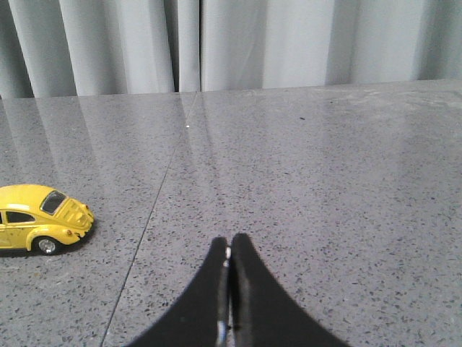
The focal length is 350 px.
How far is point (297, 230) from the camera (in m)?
0.267
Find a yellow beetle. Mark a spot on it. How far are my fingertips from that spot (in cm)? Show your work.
Where the fingertips would meet: at (237, 262), depth ≈ 11.7 cm
Yellow beetle: at (42, 220), depth ≈ 24.9 cm
Forward = object depth - fingertip depth = 24.9 - 11.7 = 13.2 cm
Right of the fingertips ≈ -13.3 cm
Down from the fingertips ≈ 0.6 cm
Distance = sqrt(forward^2 + right^2 + down^2) = sqrt(13.2^2 + (-13.3)^2 + 0.6^2) = 18.7 cm
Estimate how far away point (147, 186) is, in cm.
34.1
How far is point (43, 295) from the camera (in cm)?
22.1
